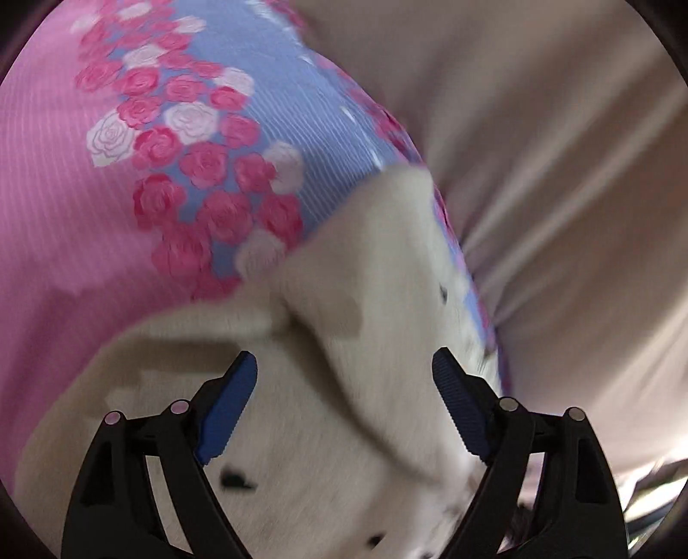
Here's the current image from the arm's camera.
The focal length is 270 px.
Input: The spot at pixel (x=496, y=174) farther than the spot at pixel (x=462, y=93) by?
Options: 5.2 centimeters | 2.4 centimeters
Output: 5.2 centimeters
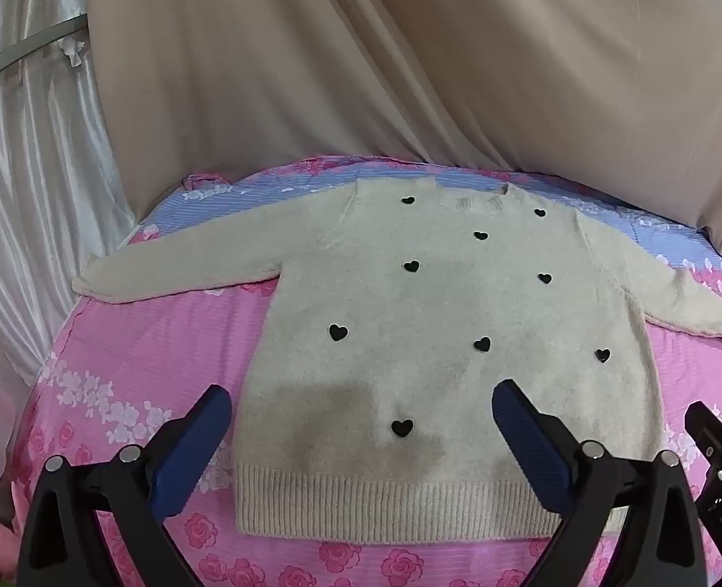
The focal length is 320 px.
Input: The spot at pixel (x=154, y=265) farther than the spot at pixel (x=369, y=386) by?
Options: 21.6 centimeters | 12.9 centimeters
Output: 12.9 centimeters
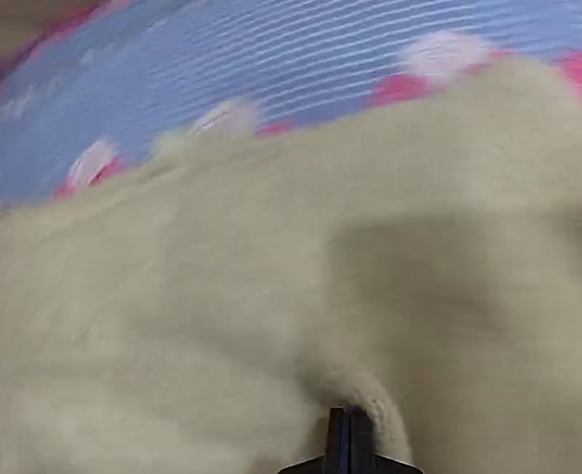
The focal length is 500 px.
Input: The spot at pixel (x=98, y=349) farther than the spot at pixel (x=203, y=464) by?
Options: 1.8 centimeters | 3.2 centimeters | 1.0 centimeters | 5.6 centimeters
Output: 3.2 centimeters
